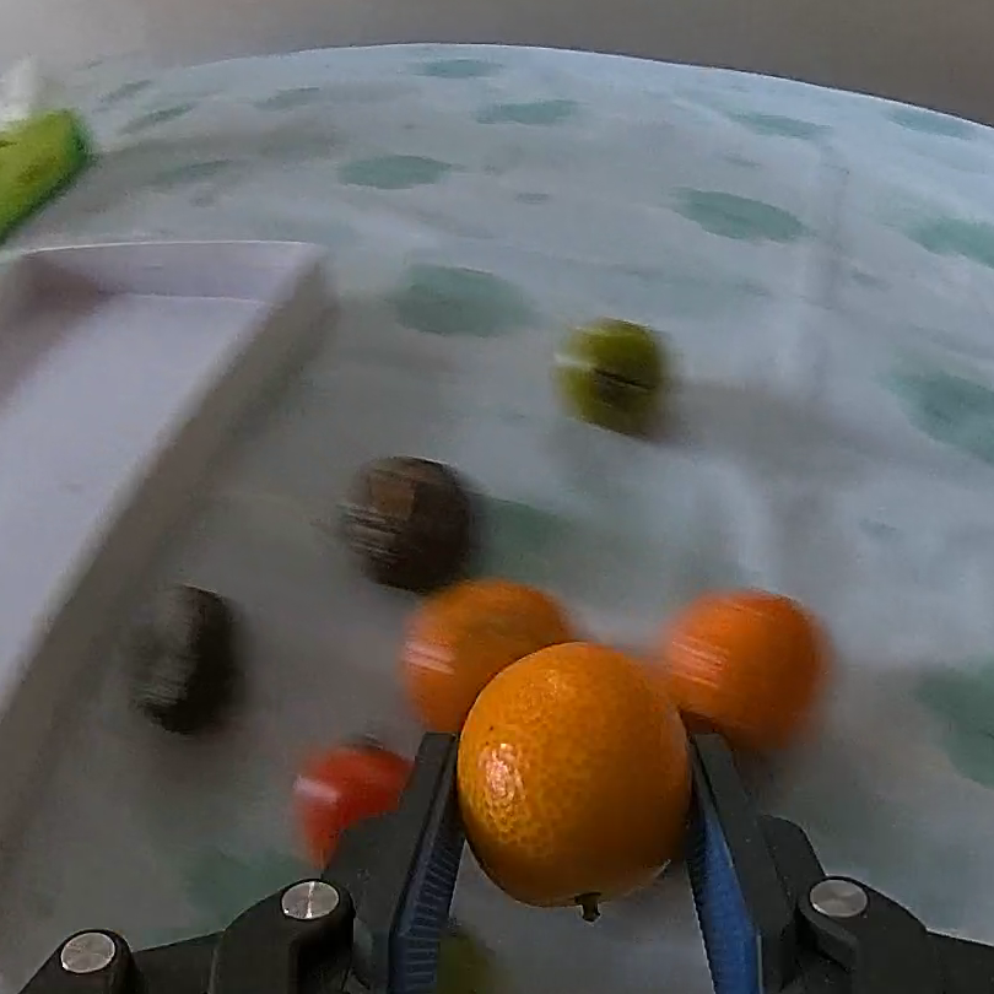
The estimated width of the green tomato at (x=612, y=369) is 4cm.
Out of the red tomato at (x=349, y=795) and the green tomato at (x=612, y=369), closest to the camera is the red tomato.
